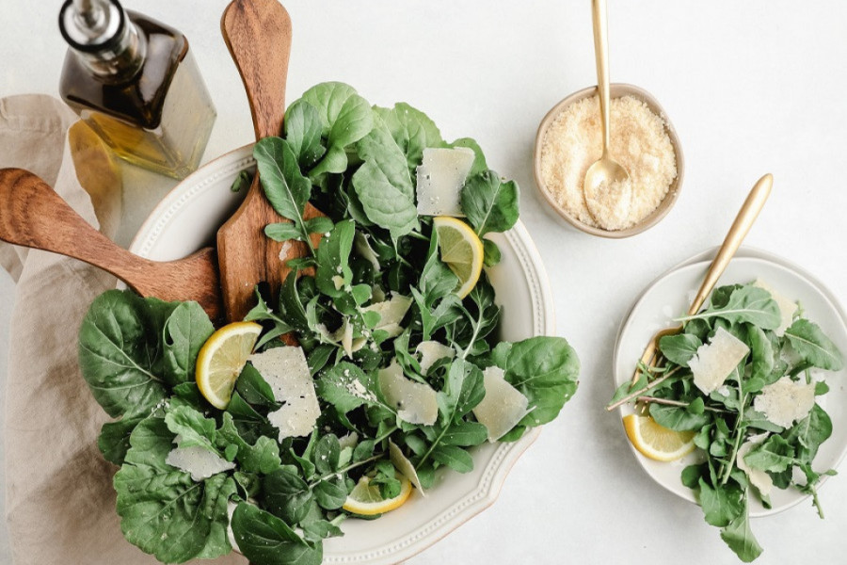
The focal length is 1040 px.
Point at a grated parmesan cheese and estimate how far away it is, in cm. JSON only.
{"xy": [625, 149], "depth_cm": 79.2}
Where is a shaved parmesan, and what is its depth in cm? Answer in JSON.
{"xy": [289, 390], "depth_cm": 65.8}
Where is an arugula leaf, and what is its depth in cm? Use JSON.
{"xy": [123, 352], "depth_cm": 65.5}
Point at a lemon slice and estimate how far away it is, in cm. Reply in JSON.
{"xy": [224, 361], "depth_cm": 65.7}
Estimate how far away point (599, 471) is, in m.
0.805
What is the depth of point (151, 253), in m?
0.659
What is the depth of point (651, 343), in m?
0.788
